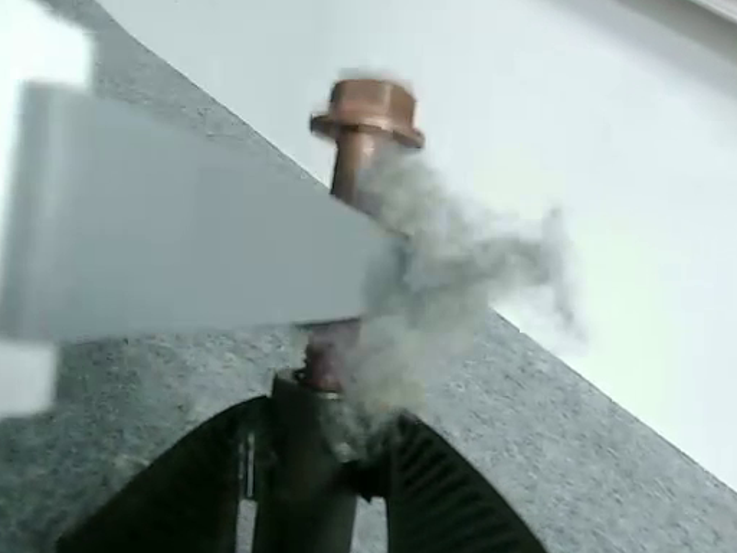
Operator: The dark sleeve at pixel 303,504 is how far from the surface at 573,389?
[A] 0.36 m [B] 0.17 m
Robot: A
Operator: Tell me the distance between the surface at 154,189 and the surface at 38,457.
[A] 0.14 m [B] 0.28 m [C] 0.10 m [D] 0.20 m
Robot: D
Operator: What's the straight distance from the surface at 577,293 over to the surface at 711,278?
[A] 0.04 m [B] 0.08 m [C] 0.02 m [D] 0.16 m
Robot: B
Operator: Quick one: depth of the dark sleeve at pixel 303,504?
[A] 0.11 m [B] 0.07 m
Robot: A
